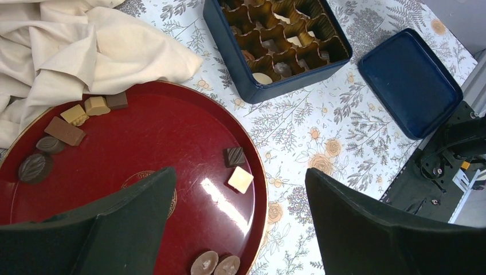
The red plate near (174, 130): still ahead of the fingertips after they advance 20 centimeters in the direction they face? nope
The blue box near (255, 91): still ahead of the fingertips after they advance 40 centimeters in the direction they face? nope
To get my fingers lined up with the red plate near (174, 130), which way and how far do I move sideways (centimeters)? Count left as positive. 9.2
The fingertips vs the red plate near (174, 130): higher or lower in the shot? lower
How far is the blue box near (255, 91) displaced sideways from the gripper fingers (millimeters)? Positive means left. -17
